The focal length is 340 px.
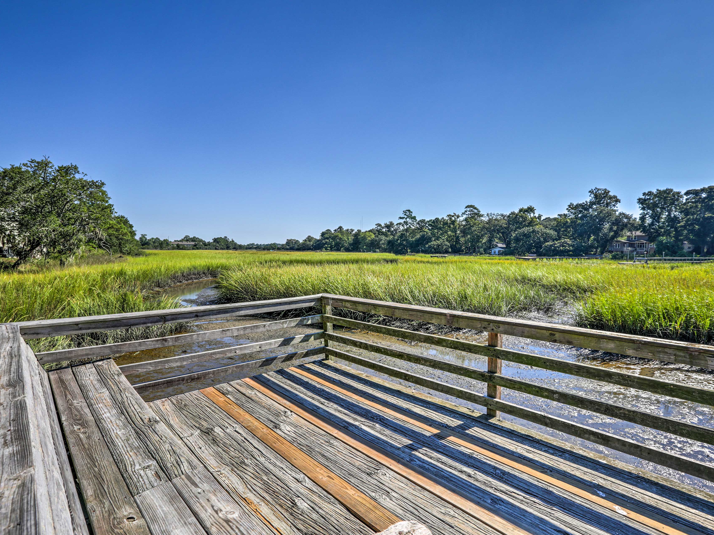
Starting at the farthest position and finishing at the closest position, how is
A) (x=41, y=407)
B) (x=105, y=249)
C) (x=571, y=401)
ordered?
(x=105, y=249) → (x=571, y=401) → (x=41, y=407)

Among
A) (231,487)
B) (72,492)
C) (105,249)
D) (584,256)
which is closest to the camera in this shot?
(72,492)

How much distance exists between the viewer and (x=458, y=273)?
13.3 m

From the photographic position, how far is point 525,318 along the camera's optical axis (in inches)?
375

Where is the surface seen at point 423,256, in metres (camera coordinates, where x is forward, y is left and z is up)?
(40.04, -7.90, 1.27)

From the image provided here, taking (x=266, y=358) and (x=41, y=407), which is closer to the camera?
(x=41, y=407)

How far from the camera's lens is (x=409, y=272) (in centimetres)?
1329

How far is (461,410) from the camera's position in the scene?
3128 mm

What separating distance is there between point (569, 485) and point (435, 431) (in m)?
0.96

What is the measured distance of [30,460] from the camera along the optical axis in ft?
2.98

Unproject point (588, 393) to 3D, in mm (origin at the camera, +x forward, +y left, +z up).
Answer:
(5077, -3519, -1918)

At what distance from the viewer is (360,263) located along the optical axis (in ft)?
67.1

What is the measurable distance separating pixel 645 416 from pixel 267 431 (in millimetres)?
2669

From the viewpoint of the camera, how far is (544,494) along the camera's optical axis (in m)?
2.04

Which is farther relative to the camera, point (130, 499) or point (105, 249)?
point (105, 249)

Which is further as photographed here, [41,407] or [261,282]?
[261,282]

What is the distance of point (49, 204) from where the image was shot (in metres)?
19.7

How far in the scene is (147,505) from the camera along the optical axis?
1.43 m

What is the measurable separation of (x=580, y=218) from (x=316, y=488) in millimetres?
72931

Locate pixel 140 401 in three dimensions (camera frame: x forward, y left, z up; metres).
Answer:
(2.32, 1.49, -0.93)

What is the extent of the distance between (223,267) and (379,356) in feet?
57.4

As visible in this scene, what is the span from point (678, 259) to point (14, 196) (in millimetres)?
54049

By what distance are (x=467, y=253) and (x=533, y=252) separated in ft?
42.7
